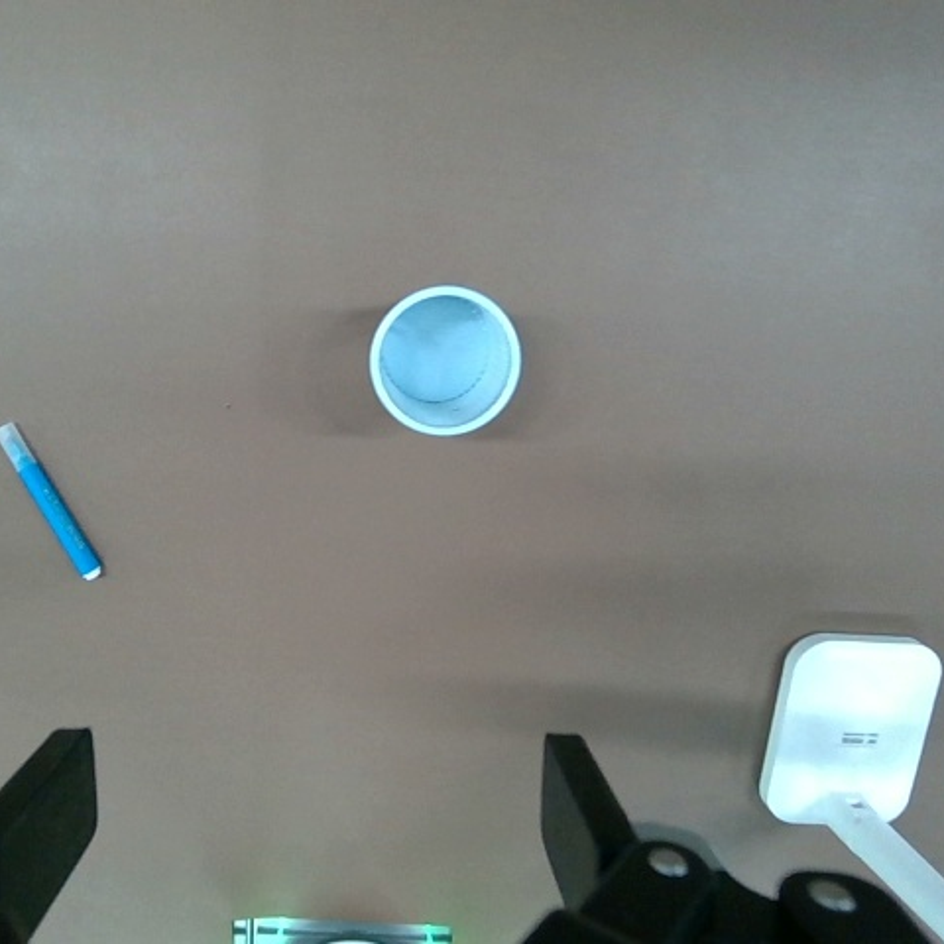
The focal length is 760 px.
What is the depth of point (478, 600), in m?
0.599
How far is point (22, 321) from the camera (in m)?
0.548
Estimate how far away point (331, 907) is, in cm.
66.9
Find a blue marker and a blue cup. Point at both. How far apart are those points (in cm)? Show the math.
Blue marker: pixel (48, 502), depth: about 57.3 cm
Blue cup: pixel (443, 356), depth: about 54.9 cm
Difference in the image plane: about 31.4 cm
Depth difference = 57.3 - 54.9 = 2.4 cm
Distance = sqrt(difference in the image plane^2 + depth difference^2) = sqrt(31.4^2 + 2.4^2) = 31.5 cm
